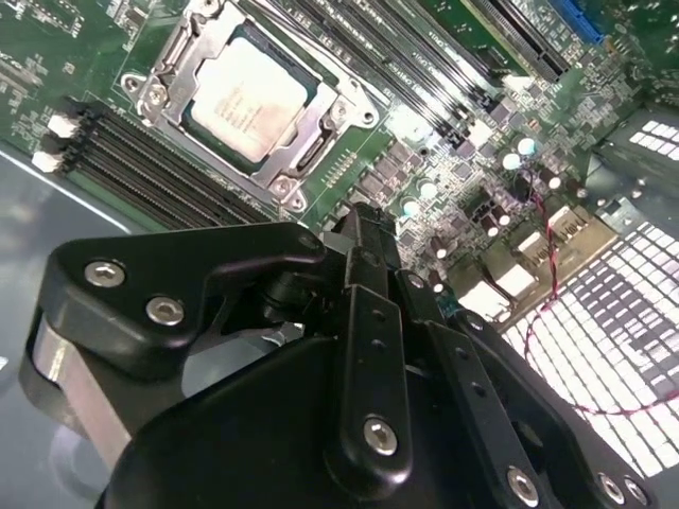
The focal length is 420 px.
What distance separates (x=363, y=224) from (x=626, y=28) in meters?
0.12

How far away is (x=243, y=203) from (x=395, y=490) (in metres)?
0.18

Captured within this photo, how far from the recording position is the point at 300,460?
0.06 meters

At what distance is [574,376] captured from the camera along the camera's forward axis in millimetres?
169

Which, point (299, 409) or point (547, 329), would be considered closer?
point (299, 409)

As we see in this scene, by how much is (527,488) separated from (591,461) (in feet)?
0.08

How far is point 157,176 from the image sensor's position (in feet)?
0.69

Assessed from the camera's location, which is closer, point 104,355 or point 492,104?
point 104,355

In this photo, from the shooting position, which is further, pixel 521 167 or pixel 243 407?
pixel 521 167

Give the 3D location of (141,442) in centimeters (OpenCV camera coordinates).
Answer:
(-2.5, 2.5, 5.4)

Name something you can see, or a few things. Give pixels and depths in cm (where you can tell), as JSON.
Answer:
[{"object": "thin red wire", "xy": [553, 265]}, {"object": "cpu cover", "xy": [198, 54], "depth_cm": 17.8}]

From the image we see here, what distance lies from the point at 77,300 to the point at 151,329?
0.47 inches

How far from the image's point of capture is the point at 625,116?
0.20 m

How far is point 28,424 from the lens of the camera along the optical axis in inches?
5.08

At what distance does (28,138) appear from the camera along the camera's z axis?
7.98 inches

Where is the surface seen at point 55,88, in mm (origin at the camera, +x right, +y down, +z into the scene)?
(-130, -76, 191)

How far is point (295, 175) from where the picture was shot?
20.6 centimetres

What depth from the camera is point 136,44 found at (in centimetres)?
18.2
